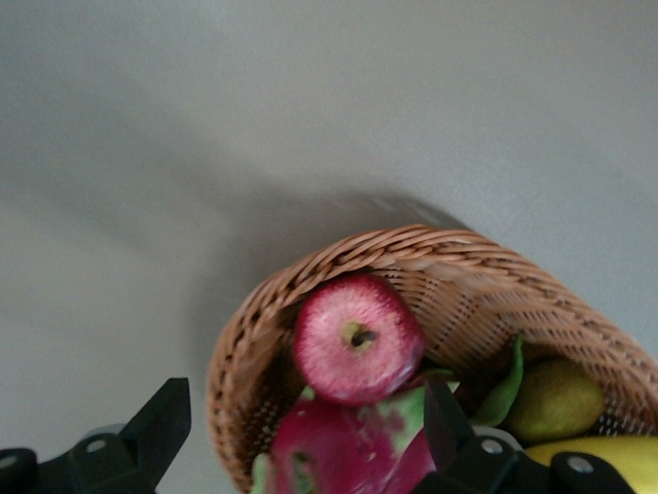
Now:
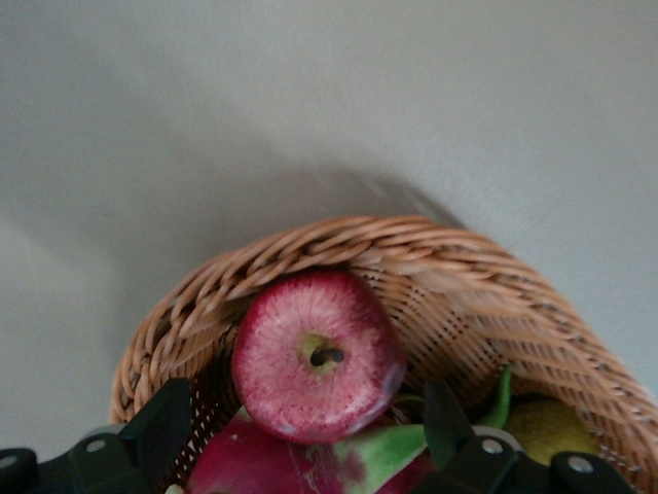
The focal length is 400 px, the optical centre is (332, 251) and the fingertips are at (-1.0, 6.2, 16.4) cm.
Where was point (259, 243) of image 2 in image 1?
[301, 261]
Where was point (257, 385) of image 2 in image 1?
[315, 364]
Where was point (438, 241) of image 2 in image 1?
[436, 240]
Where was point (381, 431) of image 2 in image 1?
[413, 391]
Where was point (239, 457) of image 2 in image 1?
[307, 426]
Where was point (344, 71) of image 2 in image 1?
[346, 118]
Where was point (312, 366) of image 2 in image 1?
[353, 347]
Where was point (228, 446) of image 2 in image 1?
[298, 419]
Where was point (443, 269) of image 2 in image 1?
[444, 261]
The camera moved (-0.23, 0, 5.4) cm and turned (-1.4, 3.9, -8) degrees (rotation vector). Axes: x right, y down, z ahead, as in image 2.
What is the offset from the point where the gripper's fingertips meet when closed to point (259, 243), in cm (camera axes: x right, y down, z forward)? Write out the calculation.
Match in image 1: (301, 261)
Lens distortion: small
With the camera's turn undone = (301, 261) rotated by (1.4, -3.9, 8) degrees = (273, 245)
Disparity in x = 273 − 259 = 14 px
Pixels from centre = 273 − 332 = -59 px
Depth = (focal length × move right − pixels from centre × move ahead) ÷ disparity = (400 × (-0.23) − (-59) × 5.4) ÷ 14 = (-92 − (-318.6)) ÷ 14 = 226.6 ÷ 14 = 16.2 cm
Right of the camera = (x − centre x) × depth ÷ focal length = (259 − 332) × 16.2 ÷ 400 = -3.0 cm
Down from the camera = (y − centre y) × depth ÷ focal length = (243 − 251) × 16.2 ÷ 400 = -0.3 cm
Offset = (right, down, depth) − fingertips = (-3.0, -0.3, 16.2) − (-1.0, 6.2, 16.4) = (-2.0, -6.5, -0.2) cm
Between the fingers? no
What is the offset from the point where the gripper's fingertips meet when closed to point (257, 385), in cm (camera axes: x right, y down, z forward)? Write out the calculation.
Match in image 1: (315, 364)
Lens distortion: small
With the camera's turn undone = (315, 364) rotated by (1.4, -3.9, 8) degrees = (273, 349)
Disparity in y = 349 − 385 = -36 px
Pixels from centre = 349 − 251 = 98 px
Depth = (focal length × move down − pixels from centre × move ahead) ÷ disparity = (400 × 0 − 98 × 5.4) ÷ (-36) = (0 − 529.2) ÷ (-36) = -529.2 ÷ (-36) = 14.7 cm
Right of the camera = (x − centre x) × depth ÷ focal length = (257 − 332) × 14.7 ÷ 400 = -2.8 cm
Down from the camera = (y − centre y) × depth ÷ focal length = (385 − 251) × 14.7 ÷ 400 = 4.9 cm
Offset = (right, down, depth) − fingertips = (-2.8, 4.9, 14.7) − (-1.0, 6.2, 16.4) = (-1.8, -1.3, -1.7) cm
Between the fingers? maybe
